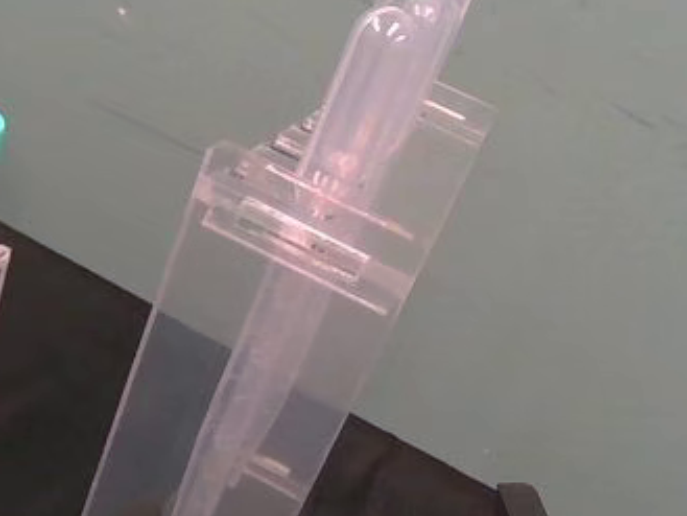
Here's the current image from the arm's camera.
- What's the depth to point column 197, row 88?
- 69.0 centimeters or so.
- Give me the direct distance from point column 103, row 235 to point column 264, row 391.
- approx 63.8 centimeters
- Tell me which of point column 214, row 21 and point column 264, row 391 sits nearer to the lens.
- Point column 264, row 391 is the nearer one.
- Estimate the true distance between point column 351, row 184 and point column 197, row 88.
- Close to 55.0 centimeters.
